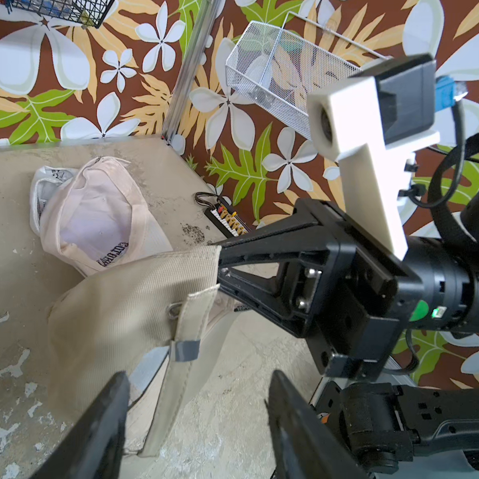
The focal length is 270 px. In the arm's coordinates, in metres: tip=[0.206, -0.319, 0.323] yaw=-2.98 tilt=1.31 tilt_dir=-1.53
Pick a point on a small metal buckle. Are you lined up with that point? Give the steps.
Small metal buckle: pixel (173, 308)
Going straight down, the gripper lands: below the image
Gap right in the image ≈ -0.002 m
Gap up in the image ≈ 0.051 m
Image right, in the arm's axes = (cos(yaw), sin(yaw)) = (cos(-2.98), sin(-2.98)) = (-0.987, -0.161)
Image up, in the arm's axes = (-sin(yaw), cos(yaw)) = (0.161, -0.987)
Move = gap right · image right + gap up · image up = -0.002 · (-0.987, -0.161) + 0.051 · (0.161, -0.987) = (0.010, -0.050) m
Goal = tip + move = (0.206, -0.319) + (0.010, -0.050) = (0.216, -0.369) m
Length of the move = √(0.010² + (-0.050)²) = 0.051 m
Lined up (within 0.02 m)? 0.051 ≥ 0.02, so no
